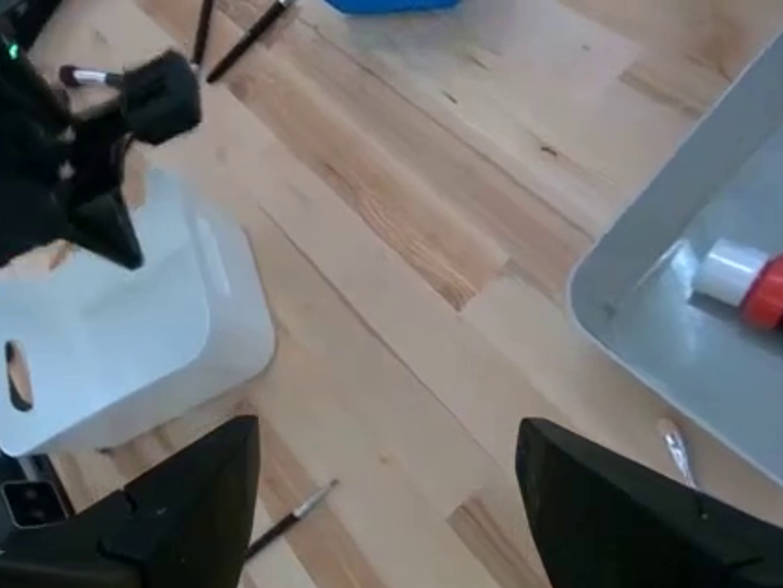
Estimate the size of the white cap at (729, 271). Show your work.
Actual span ≈ 2.6 cm
Opposite edges: (716, 299), (743, 245)
Span in the image = √((743 - 716)² + (299 - 245)²) = 60 px
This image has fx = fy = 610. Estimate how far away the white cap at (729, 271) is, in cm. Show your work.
Distance from the camera = focal length · actual span / span in the image = 610 · 2.6 / 60 = 26.4 cm
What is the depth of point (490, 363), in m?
0.342
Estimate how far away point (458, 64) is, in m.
0.387
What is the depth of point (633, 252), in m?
0.282
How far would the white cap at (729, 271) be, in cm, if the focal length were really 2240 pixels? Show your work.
Distance from the camera = focal length · actual span / span in the image = 2240 · 2.6 / 60 = 97.1 cm
